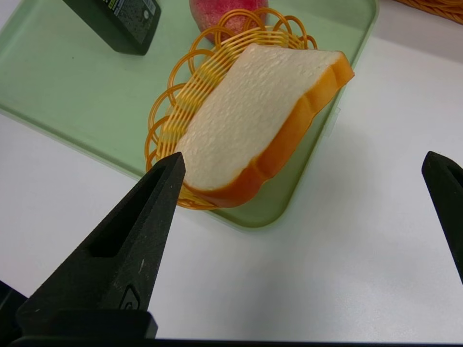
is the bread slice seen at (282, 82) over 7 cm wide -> Yes
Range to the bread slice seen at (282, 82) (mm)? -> 221
